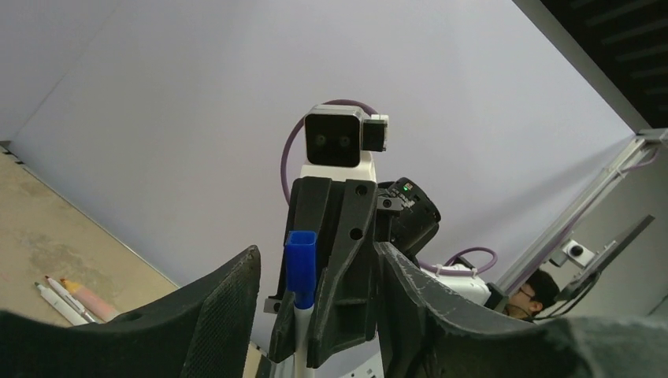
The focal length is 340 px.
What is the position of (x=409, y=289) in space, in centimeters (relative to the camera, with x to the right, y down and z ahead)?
(1.9, 2.7, 9.3)

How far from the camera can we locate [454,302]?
0.08 m

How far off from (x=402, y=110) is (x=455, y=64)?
0.482 feet

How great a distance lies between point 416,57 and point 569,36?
2.13m

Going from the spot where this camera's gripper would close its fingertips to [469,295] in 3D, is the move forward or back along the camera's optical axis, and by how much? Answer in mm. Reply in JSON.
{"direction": "forward", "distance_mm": 312}

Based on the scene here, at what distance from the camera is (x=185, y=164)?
28.84 inches

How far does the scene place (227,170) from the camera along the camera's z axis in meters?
0.74

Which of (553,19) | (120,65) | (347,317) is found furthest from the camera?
(553,19)

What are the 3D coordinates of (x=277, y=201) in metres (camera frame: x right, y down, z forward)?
(-0.136, 0.021, 0.749)

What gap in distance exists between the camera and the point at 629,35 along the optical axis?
6.415ft

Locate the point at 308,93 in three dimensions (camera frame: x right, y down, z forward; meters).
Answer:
(-0.065, -0.208, 0.714)

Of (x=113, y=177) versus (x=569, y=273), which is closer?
(x=113, y=177)

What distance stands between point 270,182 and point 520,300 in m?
1.06

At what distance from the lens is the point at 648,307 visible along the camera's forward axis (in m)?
2.40

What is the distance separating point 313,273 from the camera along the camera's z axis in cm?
14.4

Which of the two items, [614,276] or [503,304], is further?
[614,276]

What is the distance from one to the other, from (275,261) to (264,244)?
1.79 inches

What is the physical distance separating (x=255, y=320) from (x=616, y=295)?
2.72 m

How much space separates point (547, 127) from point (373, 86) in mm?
396

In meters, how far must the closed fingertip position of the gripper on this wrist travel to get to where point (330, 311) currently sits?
0.04

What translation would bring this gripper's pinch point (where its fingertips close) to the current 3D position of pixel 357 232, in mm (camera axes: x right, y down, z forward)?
(19, 0, 54)

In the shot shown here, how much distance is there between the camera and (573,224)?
765mm

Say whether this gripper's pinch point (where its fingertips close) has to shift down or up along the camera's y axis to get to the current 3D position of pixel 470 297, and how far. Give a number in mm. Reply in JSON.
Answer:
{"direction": "down", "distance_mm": 120}

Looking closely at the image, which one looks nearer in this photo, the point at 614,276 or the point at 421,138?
the point at 421,138

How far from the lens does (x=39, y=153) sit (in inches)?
28.42

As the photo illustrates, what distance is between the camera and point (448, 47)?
71.2cm

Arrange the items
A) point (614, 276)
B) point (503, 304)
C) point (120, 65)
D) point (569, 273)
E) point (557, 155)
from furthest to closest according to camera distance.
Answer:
point (614, 276) → point (569, 273) → point (557, 155) → point (120, 65) → point (503, 304)
